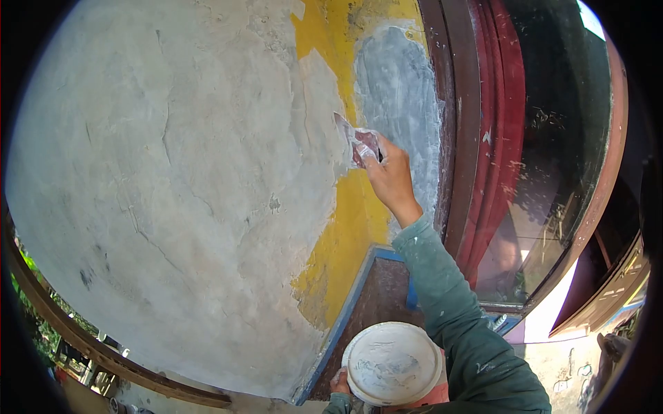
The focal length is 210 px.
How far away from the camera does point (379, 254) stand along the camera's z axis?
824 millimetres

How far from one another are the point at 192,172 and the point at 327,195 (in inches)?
12.14

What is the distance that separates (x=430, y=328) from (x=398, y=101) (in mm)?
487

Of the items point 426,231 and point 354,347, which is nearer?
point 426,231

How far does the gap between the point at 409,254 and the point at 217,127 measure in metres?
0.34

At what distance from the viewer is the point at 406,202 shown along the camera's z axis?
0.31 meters

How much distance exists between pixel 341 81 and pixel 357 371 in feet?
2.56

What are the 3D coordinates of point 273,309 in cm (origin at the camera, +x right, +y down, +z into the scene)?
(-9.8, 17.3, 33.1)

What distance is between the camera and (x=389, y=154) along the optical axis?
304 mm

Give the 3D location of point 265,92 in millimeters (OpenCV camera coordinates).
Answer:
(-94, -169, 265)

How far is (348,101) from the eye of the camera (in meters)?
0.49

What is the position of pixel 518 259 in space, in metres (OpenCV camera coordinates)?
(1.662, 0.448, 1.302)

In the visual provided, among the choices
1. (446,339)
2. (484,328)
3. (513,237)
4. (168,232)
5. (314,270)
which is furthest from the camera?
(513,237)

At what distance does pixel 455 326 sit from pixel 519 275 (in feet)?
2.47

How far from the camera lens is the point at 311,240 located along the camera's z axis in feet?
1.39

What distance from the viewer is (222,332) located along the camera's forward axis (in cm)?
23.3

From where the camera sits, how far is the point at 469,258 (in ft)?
2.67

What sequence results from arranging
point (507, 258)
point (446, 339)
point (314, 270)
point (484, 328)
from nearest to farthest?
point (484, 328) < point (446, 339) < point (314, 270) < point (507, 258)

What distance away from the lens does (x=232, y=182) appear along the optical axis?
244mm

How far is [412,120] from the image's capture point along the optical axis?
17.81 inches

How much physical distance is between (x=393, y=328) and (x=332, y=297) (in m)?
0.25

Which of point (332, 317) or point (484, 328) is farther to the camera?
point (332, 317)

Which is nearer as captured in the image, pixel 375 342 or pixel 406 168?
pixel 406 168
